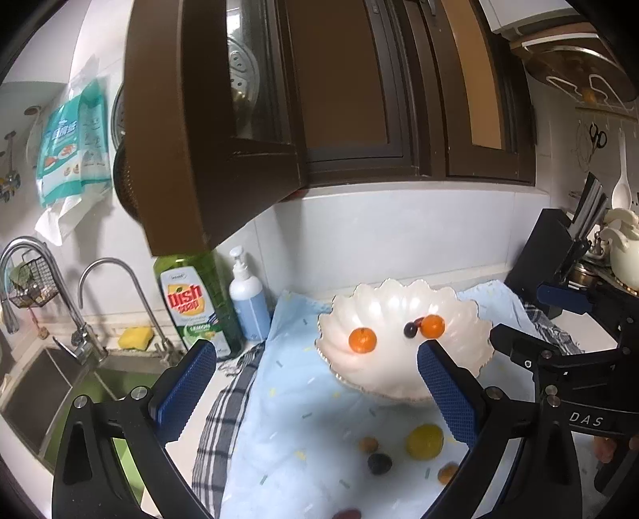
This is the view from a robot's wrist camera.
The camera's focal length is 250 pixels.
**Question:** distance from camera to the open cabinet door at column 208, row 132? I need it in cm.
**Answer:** Roughly 13.1 centimeters.

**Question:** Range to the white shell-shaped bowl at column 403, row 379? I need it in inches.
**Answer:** That's 13.0 inches.

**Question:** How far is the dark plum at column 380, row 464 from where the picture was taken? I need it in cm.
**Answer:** Roughly 20.5 centimeters from the viewpoint.

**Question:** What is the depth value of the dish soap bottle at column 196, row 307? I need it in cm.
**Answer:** 35.2 centimeters, roughly.

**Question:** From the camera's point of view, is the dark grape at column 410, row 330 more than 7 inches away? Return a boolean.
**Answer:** true

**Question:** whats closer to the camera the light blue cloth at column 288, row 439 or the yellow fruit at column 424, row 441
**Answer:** Looks like the yellow fruit.

